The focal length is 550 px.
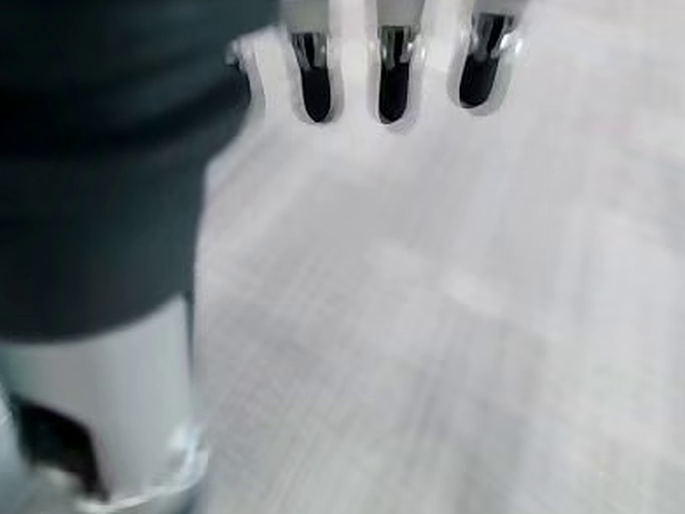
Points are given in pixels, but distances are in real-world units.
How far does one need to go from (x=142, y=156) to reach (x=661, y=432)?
0.163m

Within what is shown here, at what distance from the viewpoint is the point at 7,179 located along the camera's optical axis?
40mm

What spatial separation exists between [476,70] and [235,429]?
14.2cm

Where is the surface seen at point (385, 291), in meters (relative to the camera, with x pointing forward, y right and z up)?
(0.181, 0.014, -0.011)

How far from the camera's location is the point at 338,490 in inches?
5.53

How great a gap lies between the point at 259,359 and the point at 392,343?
0.132 feet

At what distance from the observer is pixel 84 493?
0.242 ft

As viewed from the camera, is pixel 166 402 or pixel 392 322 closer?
pixel 166 402

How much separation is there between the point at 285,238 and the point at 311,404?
0.062 metres

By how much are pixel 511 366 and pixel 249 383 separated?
0.078 m

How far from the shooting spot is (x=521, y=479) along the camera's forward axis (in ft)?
0.474

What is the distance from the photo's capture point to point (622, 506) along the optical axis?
0.464 feet

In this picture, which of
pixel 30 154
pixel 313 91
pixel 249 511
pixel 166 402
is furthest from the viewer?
pixel 313 91

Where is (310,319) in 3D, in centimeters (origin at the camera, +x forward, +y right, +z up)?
(17.3, -1.0, -1.9)

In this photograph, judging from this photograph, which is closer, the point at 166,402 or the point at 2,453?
the point at 166,402

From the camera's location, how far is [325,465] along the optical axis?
14.4 centimetres

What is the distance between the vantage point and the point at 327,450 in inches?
5.78

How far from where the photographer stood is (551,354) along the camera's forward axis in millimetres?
169

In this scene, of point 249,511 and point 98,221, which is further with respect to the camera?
point 249,511

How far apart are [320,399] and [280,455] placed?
0.019 m

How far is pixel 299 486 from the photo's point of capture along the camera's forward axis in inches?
5.52

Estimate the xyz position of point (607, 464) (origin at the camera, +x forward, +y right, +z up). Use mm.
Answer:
(148, 71, -55)

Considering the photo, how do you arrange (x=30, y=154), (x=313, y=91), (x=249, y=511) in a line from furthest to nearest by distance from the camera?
(x=313, y=91), (x=249, y=511), (x=30, y=154)
